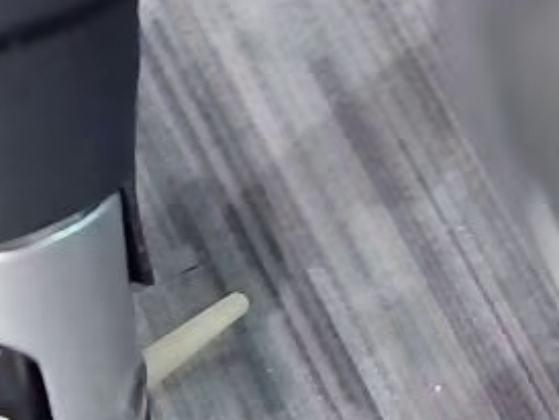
> Roughly how far is the spot at pixel x=378, y=376 from the spot at pixel x=327, y=317 in the actual scene?
1: 0.173m 2: 0.066m 3: 0.107m 4: 0.280m
2
> depth from camera for the spot at pixel x=121, y=174
1: 0.123m 2: 0.069m
2
> Estimate the camera's range to the spot at pixel x=356, y=35.
1: 0.300m 2: 1.864m 3: 1.014m 4: 0.551m
4
> Looking at this photo, what's the depth of the spot at pixel x=392, y=113?
1: 0.299m 2: 0.161m 3: 0.556m 4: 1.035m
3
> How far does the camera sit from the spot at pixel x=378, y=376?
1: 1.250m 2: 0.596m
2
> If you stretched a string from the spot at pixel x=1, y=321 straight to the spot at pixel x=392, y=113, how long would it be?
1: 2.473m 2: 0.236m 3: 0.516m 4: 1.130m
3
> Depth order question: does the spot at pixel x=327, y=317 come after the spot at pixel x=1, y=321 going away from the camera?
1: Yes 2: No
1
> camera to the spot at pixel x=531, y=406 distance pls
1: 0.574m 2: 1.133m
1
